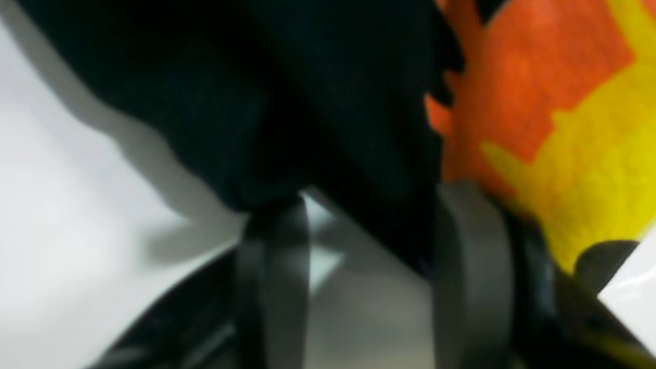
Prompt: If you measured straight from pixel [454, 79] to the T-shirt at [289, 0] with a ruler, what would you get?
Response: 3.0 centimeters

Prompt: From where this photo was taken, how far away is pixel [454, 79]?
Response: 9.7 centimeters

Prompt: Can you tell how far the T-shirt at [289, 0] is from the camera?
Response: 10.1 centimeters

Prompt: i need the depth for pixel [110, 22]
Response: 10.8 centimeters

